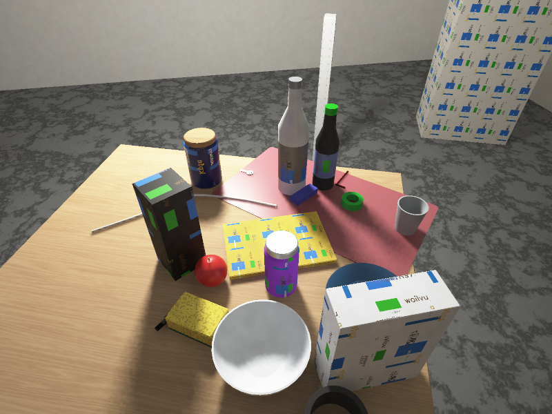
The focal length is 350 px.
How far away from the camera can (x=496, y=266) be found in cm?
196.4

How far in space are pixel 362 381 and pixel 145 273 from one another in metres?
0.480

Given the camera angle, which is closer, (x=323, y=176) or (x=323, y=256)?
(x=323, y=256)

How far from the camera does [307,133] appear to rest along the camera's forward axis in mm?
840

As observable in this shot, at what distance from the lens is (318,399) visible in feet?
1.739

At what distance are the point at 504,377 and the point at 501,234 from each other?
0.936 meters

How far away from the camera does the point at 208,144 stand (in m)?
0.884

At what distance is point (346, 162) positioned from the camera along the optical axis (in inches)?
107.54

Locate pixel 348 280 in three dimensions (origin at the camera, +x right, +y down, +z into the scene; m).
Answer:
(0.151, 0.152, 0.728)

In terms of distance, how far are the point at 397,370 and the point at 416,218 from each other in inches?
13.76

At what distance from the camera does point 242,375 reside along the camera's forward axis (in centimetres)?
58.5

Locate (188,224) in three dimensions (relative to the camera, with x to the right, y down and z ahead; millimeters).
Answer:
(-168, 34, 678)

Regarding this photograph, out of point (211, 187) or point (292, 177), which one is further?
point (211, 187)

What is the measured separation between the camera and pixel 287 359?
1.987 ft

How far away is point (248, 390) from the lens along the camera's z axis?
0.548 metres

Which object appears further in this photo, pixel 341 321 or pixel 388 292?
pixel 388 292

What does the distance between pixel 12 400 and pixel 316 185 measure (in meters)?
0.759
